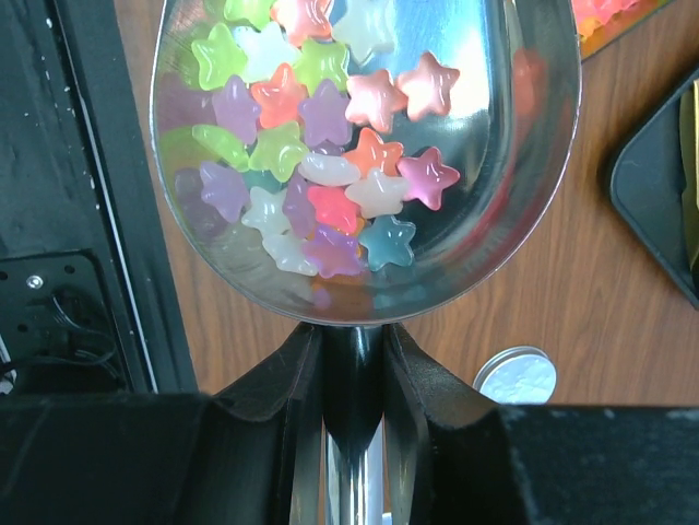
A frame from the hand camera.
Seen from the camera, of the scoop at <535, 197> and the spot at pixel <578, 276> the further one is the spot at pixel <578, 276>.
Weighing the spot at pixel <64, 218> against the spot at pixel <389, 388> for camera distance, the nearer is the spot at pixel <389, 388>.
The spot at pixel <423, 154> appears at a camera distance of 11.6 cm.
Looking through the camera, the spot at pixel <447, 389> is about 7.9 cm away.
